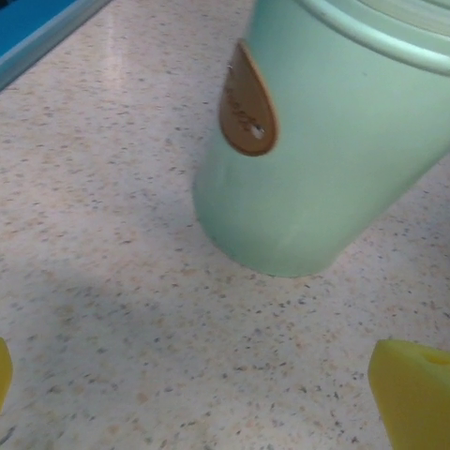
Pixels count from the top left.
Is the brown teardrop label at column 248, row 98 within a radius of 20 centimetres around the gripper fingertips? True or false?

true

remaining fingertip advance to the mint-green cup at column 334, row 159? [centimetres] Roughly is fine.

~7 centimetres

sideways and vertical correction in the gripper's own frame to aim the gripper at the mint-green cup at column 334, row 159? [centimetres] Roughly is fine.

right 5 centimetres, up 3 centimetres

